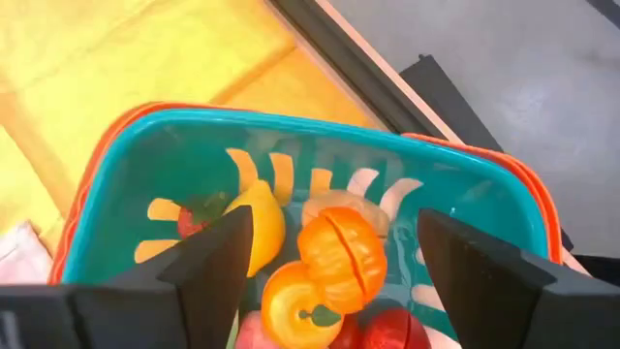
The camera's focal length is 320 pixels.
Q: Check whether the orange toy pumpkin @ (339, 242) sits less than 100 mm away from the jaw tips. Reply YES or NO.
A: YES.
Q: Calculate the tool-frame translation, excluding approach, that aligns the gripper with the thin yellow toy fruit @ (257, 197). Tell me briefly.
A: Move the gripper 44 mm left and 30 mm down.
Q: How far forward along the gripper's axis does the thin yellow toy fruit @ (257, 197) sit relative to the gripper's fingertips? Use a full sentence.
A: Along the gripper's pointing direction, the thin yellow toy fruit @ (257, 197) lies ahead of the fingertips by 89 mm.
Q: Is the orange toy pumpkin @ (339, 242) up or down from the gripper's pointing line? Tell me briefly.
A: It's down.
